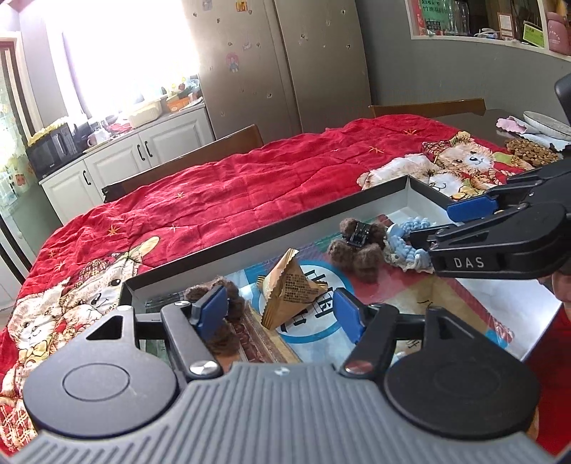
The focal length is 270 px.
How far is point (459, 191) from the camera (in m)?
0.292
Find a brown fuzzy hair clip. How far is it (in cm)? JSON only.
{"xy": [363, 261], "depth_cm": 19.7}
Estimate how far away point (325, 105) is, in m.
1.319
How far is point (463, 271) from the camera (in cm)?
12.3
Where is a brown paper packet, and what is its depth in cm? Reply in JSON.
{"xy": [286, 289], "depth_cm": 18.2}
